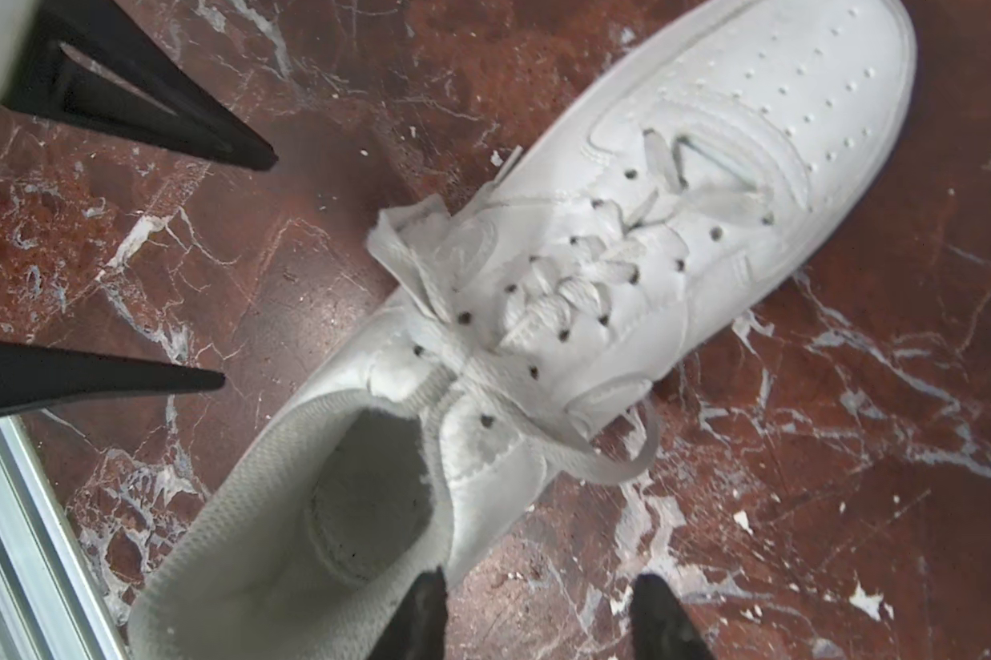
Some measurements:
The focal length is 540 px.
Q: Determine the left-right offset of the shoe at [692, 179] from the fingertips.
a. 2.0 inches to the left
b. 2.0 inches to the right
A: b. 2.0 inches to the right
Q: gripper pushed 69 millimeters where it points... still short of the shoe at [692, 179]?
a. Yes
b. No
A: a. Yes
